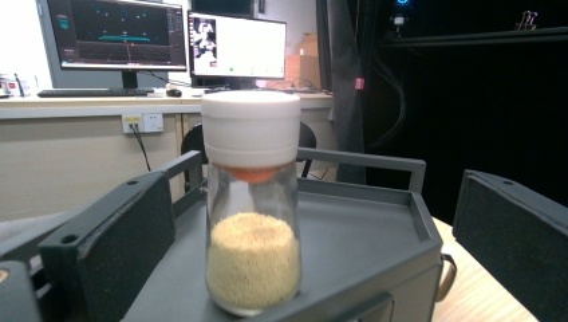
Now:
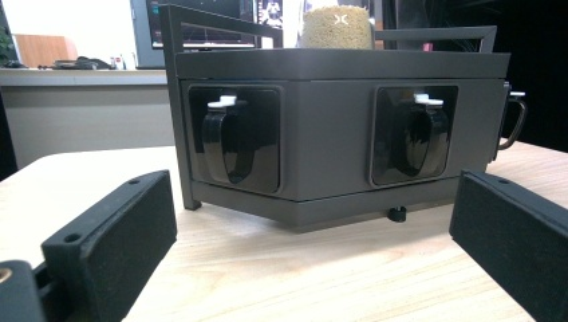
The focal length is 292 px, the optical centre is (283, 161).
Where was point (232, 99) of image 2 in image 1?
out of view
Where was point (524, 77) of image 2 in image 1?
[442, 115]
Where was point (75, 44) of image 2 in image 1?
out of view
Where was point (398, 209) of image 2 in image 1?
out of view
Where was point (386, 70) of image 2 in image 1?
out of view
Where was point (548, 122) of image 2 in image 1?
[462, 158]
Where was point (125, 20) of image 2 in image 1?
[24, 20]
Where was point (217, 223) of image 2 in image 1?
out of view
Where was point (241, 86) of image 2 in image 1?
out of view
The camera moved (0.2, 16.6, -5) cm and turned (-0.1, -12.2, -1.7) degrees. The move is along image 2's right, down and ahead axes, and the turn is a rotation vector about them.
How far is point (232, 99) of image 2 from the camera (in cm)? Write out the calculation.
Same point in image 1: out of view, so can't triangulate
Depth by eye ≈ 18.9 cm
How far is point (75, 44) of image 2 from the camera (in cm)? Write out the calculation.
Same point in image 1: out of view, so can't triangulate
Depth by eye ≈ 301.7 cm
